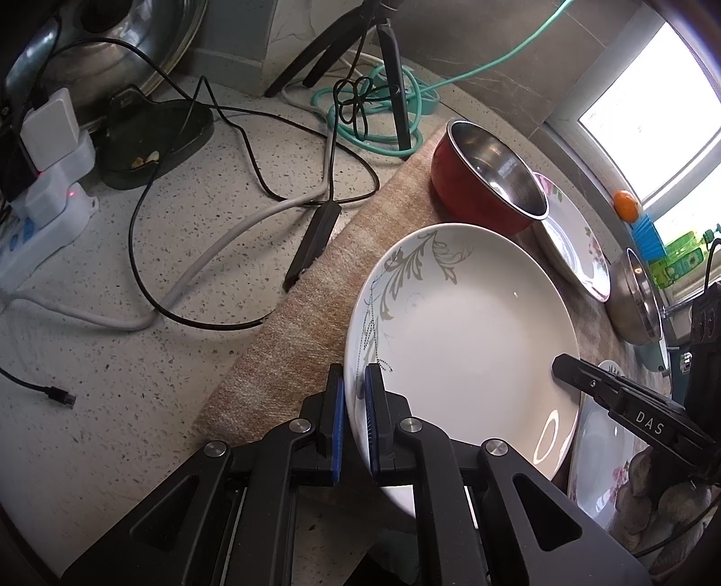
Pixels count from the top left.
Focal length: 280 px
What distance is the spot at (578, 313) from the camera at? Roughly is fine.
Approximately 24 centimetres.
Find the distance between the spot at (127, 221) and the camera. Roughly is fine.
Approximately 16 centimetres.
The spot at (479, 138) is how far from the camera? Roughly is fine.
Approximately 21 centimetres.
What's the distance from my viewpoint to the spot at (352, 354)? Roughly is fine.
Approximately 12 centimetres.
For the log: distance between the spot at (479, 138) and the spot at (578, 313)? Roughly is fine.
Approximately 22 centimetres.
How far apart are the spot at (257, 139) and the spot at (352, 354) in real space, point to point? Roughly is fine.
Approximately 24 centimetres.
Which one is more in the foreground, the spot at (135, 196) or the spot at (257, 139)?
The spot at (135, 196).
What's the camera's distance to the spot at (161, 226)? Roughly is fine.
Approximately 17 centimetres.
